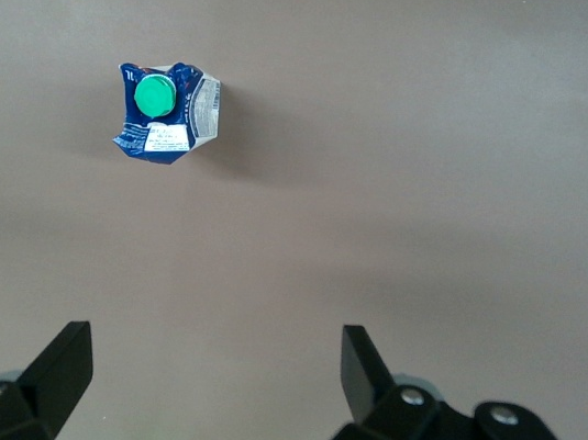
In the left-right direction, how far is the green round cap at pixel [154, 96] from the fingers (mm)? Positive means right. -62
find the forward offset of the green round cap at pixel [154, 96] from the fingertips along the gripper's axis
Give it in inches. 7.3
